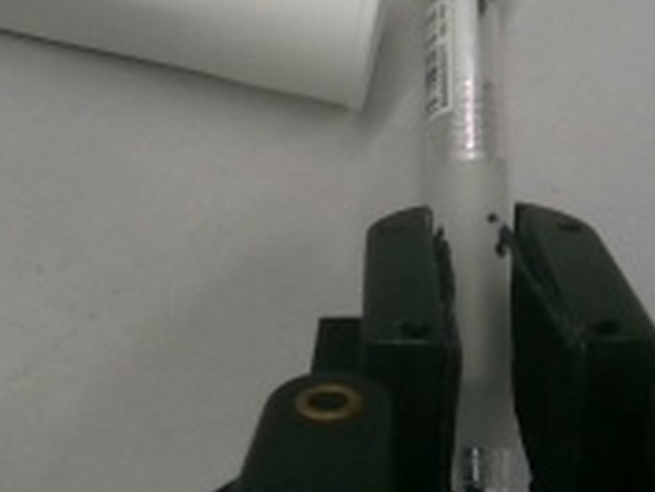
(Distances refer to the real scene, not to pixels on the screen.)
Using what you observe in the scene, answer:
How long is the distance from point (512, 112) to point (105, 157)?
65 millimetres

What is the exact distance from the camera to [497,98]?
0.341 feet

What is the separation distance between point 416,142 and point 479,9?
28 mm

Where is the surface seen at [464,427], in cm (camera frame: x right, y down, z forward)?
(1.5, 2.0, 9.0)

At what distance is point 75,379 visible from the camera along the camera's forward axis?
0.371 ft

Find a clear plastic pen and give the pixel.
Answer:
[460, 64]

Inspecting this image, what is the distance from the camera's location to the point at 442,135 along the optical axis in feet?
0.33

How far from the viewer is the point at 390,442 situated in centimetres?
6.5

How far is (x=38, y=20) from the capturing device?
4.80 inches

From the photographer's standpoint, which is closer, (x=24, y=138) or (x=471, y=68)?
(x=471, y=68)

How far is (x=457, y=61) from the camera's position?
10.1cm

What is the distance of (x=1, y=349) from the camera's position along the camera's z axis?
114 mm

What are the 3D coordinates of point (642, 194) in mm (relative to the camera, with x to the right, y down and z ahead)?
(51, -8, 127)

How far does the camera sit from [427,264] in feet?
0.29

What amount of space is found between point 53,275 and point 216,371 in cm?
2.7

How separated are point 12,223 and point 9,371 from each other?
0.071ft

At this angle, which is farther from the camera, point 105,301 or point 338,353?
point 105,301

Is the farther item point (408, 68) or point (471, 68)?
point (408, 68)
